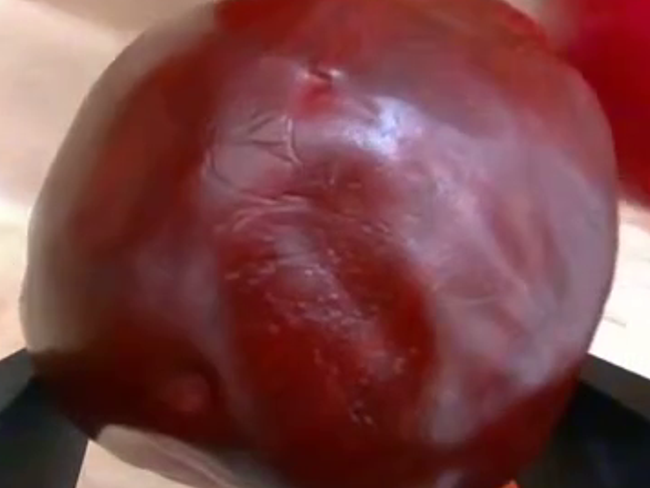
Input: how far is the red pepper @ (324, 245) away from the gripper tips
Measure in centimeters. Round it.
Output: About 5 cm
